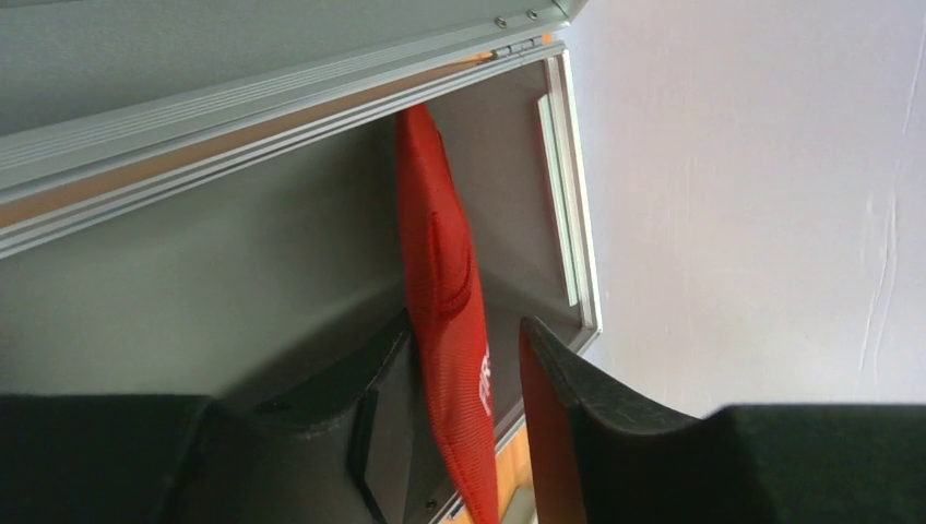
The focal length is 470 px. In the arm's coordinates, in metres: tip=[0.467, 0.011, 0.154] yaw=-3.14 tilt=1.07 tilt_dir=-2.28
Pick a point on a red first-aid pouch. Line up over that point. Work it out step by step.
Red first-aid pouch: at (441, 270)
Where the gripper would land: (263, 274)
Offset right in the picture ≈ -0.018 m (measured parallel to the ground, though from here the point appears right of the landing spot)
Offset up in the picture ≈ 0.020 m
Picture right, in the arm's axes = (cos(yaw), sin(yaw)) = (cos(-3.14), sin(-3.14)) = (-1.000, -0.002)
Picture up, in the arm's axes = (-sin(yaw), cos(yaw)) = (0.002, -1.000)
Move = offset right * picture right + offset up * picture up = -0.018 * (-1.000, -0.002) + 0.020 * (0.002, -1.000) = (0.018, -0.020) m
New position = tip + move = (0.467, 0.011) + (0.018, -0.020) = (0.485, -0.009) m
Length of the move = sqrt(0.018^2 + (-0.020)^2) = 0.027 m
Lined up to begin with (within 0.02 m)? 0.027 >= 0.02, so no
